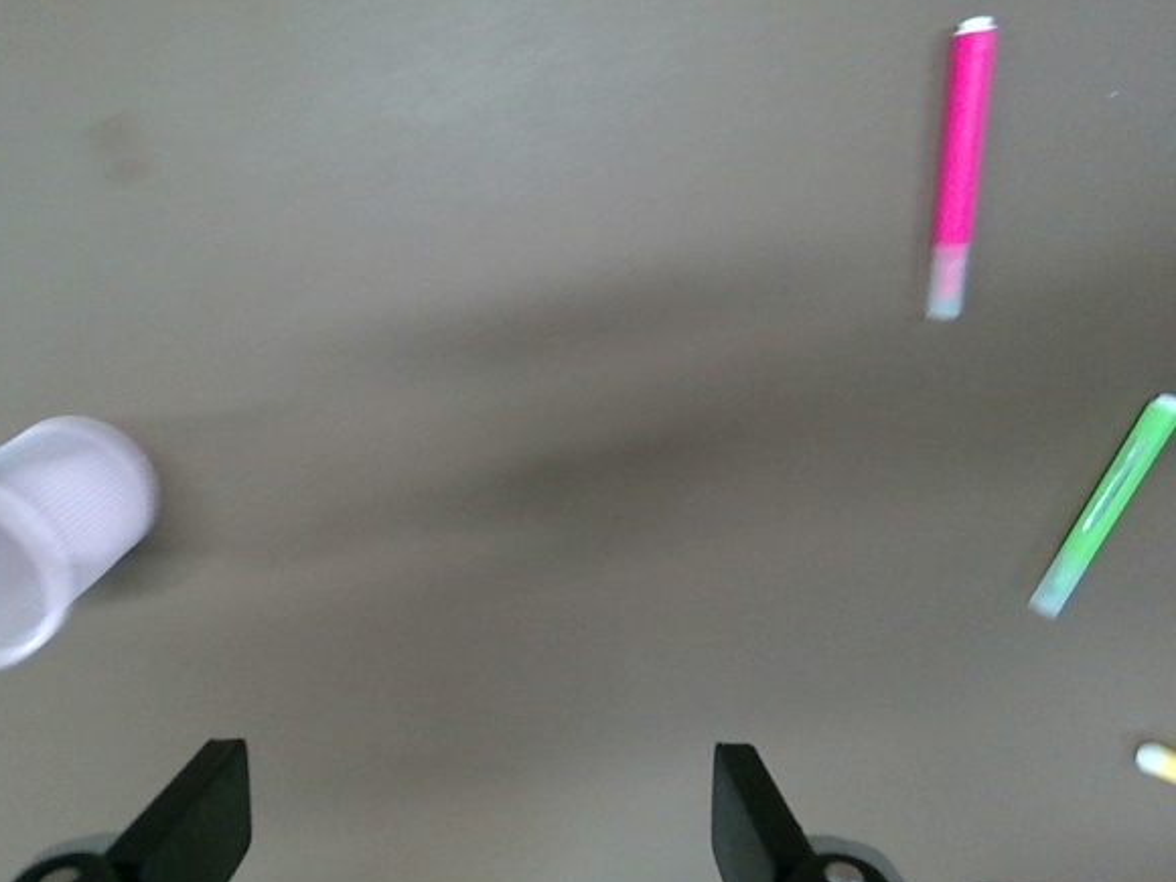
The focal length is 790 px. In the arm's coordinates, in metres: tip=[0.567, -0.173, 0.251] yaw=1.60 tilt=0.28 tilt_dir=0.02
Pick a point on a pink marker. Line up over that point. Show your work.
Pink marker: pixel (976, 37)
Where the gripper would land: (513, 405)
Gap right in the picture ≈ 0.204 m
Gap up in the picture ≈ 0.163 m
Picture right, in the arm's axes = (cos(yaw), sin(yaw)) = (cos(1.60), sin(1.60)) = (-0.029, 1.000)
Picture up, in the arm's axes = (-sin(yaw), cos(yaw)) = (-1.000, -0.029)
Move = gap right · picture right + gap up · picture up = 0.204 · (-0.029, 1.000) + 0.163 · (-1.000, -0.029) = (-0.169, 0.199) m
New position = tip + move = (0.567, -0.173) + (-0.169, 0.199) = (0.398, 0.026) m
Distance to move = √((-0.169)² + 0.199²) = 0.261 m
Lined up before moving (within 0.02 m)? 0.261 ≥ 0.02, so no
